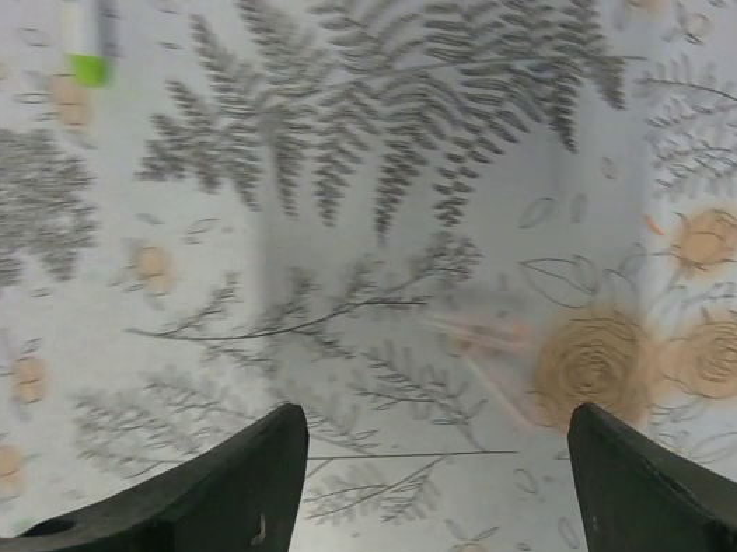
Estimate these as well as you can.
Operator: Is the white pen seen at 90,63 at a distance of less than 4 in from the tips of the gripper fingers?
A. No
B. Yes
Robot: A
